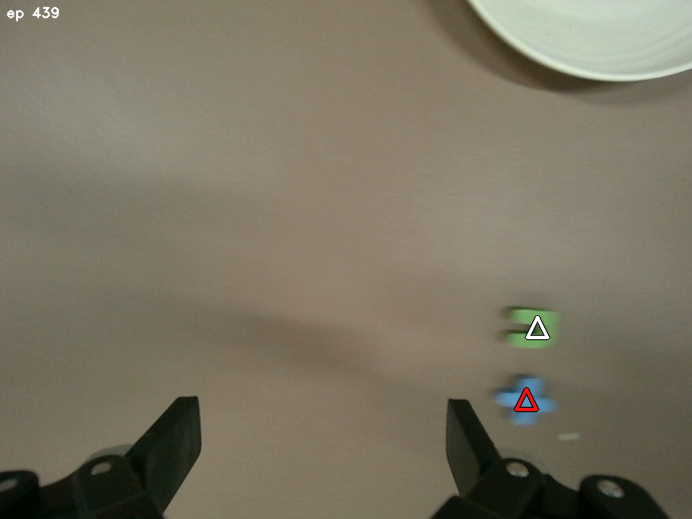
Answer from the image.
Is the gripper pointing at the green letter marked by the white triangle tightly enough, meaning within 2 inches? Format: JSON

{"result": false}

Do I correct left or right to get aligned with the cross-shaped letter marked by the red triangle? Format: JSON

{"result": "right"}

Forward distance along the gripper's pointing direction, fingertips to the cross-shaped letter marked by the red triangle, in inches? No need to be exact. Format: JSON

{"result_in": 3}

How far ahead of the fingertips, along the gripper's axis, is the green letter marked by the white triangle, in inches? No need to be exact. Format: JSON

{"result_in": 3}

